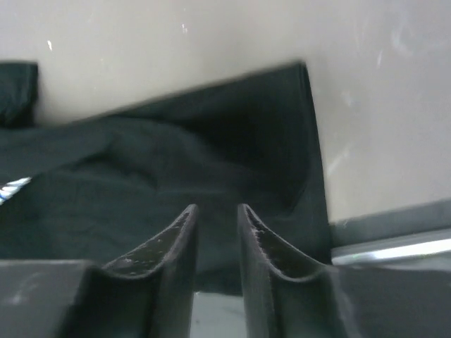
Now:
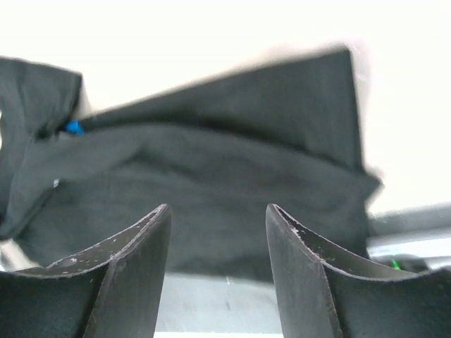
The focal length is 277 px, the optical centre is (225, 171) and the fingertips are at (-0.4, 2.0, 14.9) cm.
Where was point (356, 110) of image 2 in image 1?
[314, 122]
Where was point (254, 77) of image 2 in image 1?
[219, 90]
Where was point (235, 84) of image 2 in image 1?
[202, 96]
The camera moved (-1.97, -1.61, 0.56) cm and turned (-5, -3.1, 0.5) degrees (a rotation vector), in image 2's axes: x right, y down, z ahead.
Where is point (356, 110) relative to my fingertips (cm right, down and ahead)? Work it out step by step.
In image 1: (314, 122)
Lens distortion: small
Corrected for the turn = (314, 122) rotated by (5, 3.1, -0.5) degrees = (332, 95)
Parallax in x = 332 - 356 = -24 px
Pixels from centre = 332 - 225 = 107 px
Depth = (focal length * move right - pixels from centre * move ahead) / parallax = (277 * (-1.97) - 107 * 0.56) / (-24) = (-545.69 - 59.92) / (-24) = -605.61 / (-24) = 25.2 cm
Right of the camera: about 12.1 cm
Down from the camera: about -5.6 cm
Offset = (right, down, depth) - fingertips = (12.1, -5.6, 25.2) - (-0.4, 2.0, 14.9) = (12.5, -7.6, 10.3) cm
Would the fingertips close on that exact spot? no
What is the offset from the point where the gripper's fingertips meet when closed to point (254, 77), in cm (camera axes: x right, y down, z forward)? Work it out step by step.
In image 1: (219, 90)
Lens distortion: small
Corrected for the turn = (219, 90) rotated by (5, 3.1, -0.5) degrees = (233, 63)
Parallax in x = 233 - 254 = -21 px
Pixels from centre = 233 - 225 = 8 px
Depth = (focal length * move right - pixels from centre * move ahead) / parallax = (277 * (-1.97) - 8 * 0.56) / (-21) = (-545.69 - 4.48) / (-21) = -550.17 / (-21) = 26.2 cm
Right of the camera = (x - centre x) * depth / focal length = (254 - 225) * 26.2 / 277 = 2.7 cm
Down from the camera = (y - centre y) * depth / focal length = (77 - 171) * 26.2 / 277 = -8.9 cm
Offset = (right, down, depth) - fingertips = (2.7, -8.9, 26.2) - (-0.4, 2.0, 14.9) = (3.1, -10.9, 11.3) cm
Would the fingertips close on that exact spot? no
